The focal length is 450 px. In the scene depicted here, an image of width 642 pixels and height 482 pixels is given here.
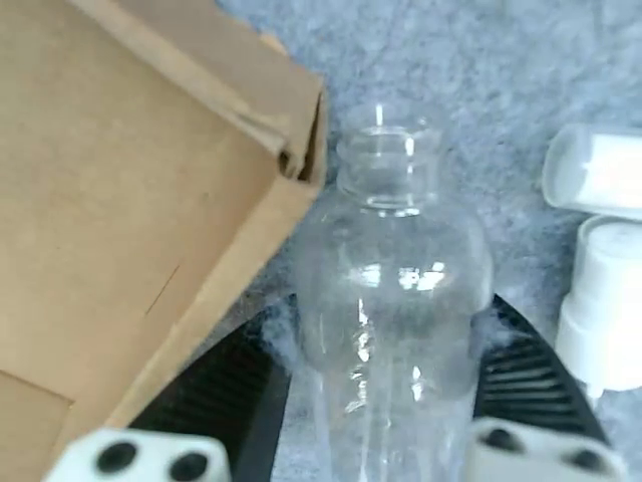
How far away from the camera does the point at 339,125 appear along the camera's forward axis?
3.82 inches

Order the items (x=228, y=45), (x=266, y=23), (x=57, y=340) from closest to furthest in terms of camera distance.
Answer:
(x=228, y=45) < (x=266, y=23) < (x=57, y=340)

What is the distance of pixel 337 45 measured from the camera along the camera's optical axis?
8.8 centimetres

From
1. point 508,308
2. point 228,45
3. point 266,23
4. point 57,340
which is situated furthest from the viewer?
point 57,340

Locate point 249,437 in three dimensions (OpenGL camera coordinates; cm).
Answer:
(-1.4, -3.8, -8.7)

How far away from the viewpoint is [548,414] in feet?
0.275

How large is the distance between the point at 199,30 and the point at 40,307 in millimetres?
110

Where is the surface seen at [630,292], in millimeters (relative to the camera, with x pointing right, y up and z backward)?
(69, -12, -100)

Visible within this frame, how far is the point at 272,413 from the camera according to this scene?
0.338 ft

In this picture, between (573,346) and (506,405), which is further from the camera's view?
(573,346)

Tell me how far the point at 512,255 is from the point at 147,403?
9.0cm

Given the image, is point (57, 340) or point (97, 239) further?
point (57, 340)

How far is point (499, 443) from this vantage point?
0.253ft

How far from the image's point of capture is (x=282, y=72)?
0.075m

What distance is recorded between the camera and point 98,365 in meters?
0.149

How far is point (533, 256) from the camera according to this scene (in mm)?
114

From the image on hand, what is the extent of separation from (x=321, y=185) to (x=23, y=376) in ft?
0.494

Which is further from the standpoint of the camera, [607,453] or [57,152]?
[57,152]

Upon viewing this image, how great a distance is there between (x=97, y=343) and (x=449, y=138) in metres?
0.121

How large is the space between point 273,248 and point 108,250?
0.075 m

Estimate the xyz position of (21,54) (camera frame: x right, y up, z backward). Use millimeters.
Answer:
(-60, 37, -90)

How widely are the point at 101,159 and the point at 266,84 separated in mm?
58

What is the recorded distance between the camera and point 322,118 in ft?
0.249
